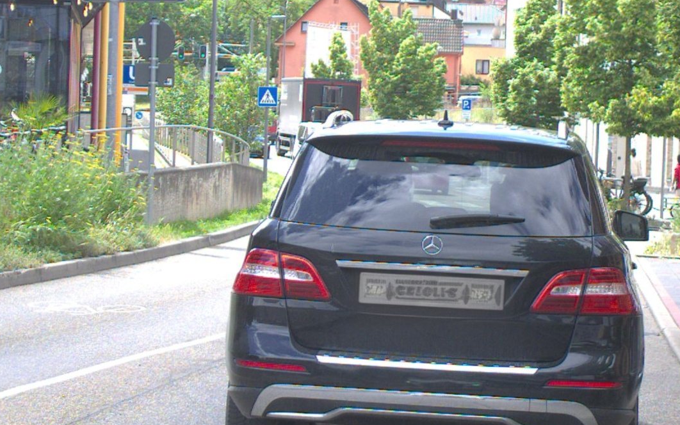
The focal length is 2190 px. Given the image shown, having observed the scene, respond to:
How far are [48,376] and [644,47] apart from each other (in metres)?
37.5

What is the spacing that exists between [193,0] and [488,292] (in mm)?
24547

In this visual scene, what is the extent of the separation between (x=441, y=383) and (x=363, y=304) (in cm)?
48

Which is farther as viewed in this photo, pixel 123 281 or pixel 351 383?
pixel 123 281

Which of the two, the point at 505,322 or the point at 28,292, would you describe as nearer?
the point at 505,322

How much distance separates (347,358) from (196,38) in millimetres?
21776

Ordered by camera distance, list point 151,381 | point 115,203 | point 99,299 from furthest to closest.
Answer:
point 115,203 > point 99,299 > point 151,381

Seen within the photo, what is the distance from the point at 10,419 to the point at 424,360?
11.8 feet

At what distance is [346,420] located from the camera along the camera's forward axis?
9268 millimetres

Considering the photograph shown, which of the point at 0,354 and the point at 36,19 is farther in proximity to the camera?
the point at 36,19

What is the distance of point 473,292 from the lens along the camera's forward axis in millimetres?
9303

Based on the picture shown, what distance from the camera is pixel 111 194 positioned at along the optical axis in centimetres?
2508

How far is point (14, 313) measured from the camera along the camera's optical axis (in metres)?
19.1

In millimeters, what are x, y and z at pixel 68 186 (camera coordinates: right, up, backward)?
(-3089, 291, -24864)

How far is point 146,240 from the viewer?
88.2 feet

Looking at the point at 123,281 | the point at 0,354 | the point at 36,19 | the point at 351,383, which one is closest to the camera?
the point at 351,383

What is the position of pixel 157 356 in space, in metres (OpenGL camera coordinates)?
(-1.32, -1.04, -15.93)

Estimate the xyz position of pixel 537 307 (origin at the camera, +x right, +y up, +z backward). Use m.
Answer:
(0.82, -0.39, -9.20)

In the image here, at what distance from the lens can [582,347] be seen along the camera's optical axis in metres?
9.28

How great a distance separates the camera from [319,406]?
30.3ft

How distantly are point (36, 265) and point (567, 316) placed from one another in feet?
44.8

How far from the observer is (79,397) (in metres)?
13.3

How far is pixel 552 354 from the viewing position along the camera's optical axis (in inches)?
364
